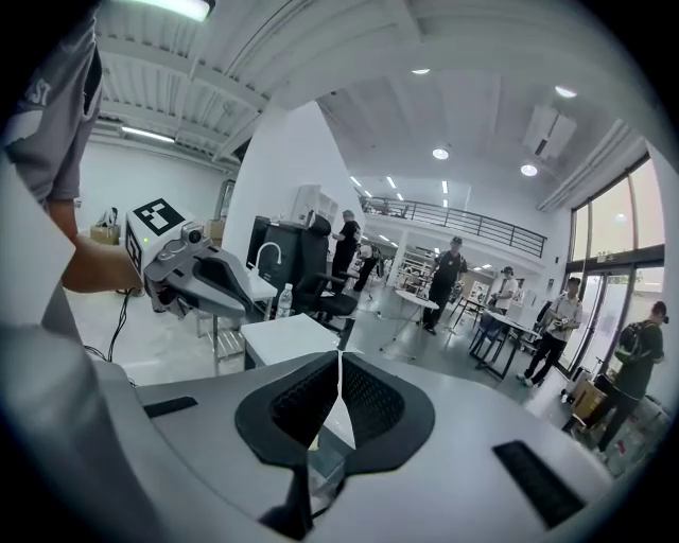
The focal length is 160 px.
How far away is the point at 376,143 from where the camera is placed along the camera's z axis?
5.15 metres

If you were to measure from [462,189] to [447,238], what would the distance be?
2.56 metres

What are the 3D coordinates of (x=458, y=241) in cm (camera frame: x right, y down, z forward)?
(201.5, -53.7, 233.9)

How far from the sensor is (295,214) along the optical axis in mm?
2863

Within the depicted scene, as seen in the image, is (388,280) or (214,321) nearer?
(214,321)

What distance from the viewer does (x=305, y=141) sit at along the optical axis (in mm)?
2366

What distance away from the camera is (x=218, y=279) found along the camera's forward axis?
0.20 m

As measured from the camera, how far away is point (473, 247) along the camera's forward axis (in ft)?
14.89

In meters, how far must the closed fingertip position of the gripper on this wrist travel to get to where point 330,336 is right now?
0.79

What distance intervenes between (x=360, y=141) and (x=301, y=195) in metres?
4.82

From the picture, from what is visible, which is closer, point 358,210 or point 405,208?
point 358,210

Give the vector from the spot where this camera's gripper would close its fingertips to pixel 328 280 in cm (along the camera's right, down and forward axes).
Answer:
(-8.9, 0.8, 112.7)

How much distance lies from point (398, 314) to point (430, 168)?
5.89m

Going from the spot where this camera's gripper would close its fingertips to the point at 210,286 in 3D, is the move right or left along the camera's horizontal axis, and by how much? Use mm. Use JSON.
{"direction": "left", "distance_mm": 152}

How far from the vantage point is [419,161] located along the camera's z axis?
512.9cm

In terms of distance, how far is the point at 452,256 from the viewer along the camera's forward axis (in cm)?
241.2

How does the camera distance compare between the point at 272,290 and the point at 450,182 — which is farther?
the point at 450,182

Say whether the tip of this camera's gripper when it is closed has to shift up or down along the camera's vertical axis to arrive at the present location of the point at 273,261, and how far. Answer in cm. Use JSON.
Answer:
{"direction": "up", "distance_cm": 17.3}

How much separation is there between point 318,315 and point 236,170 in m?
4.57

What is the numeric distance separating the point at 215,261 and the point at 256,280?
1166mm

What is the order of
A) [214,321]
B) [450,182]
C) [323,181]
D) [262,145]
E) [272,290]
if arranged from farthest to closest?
[450,182] → [323,181] → [262,145] → [272,290] → [214,321]

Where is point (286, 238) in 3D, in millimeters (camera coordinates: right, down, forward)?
(-543, -349, 1547)

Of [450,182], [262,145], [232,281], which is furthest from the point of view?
[450,182]

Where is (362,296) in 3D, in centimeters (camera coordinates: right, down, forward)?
(49.5, 54.7, 361.8)

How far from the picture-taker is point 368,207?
6630 millimetres

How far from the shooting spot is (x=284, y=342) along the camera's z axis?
683 mm

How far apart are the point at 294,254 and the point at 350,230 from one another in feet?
3.94
